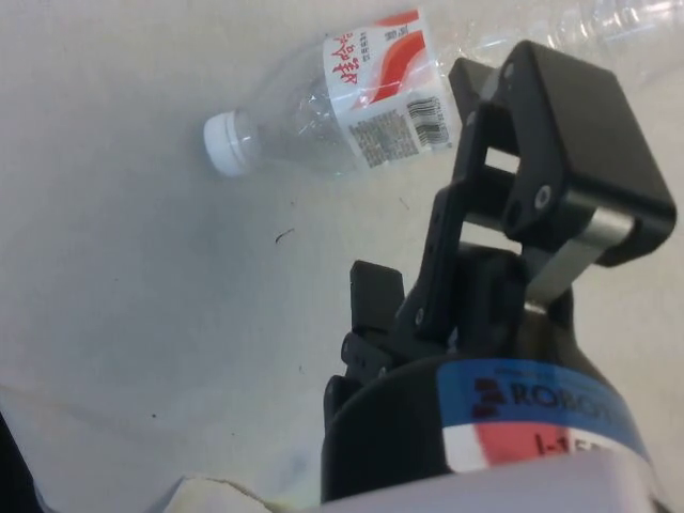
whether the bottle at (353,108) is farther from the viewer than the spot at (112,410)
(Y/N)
N.

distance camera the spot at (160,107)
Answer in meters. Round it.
0.35 meters.

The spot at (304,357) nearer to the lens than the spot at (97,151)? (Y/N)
N.

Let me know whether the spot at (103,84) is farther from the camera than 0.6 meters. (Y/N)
N.

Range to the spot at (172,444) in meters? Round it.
0.55 meters.

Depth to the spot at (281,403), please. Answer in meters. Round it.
0.51 meters.

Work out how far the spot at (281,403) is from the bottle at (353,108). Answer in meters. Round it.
0.29 meters.

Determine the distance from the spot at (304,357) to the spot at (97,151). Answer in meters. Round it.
0.20 meters.

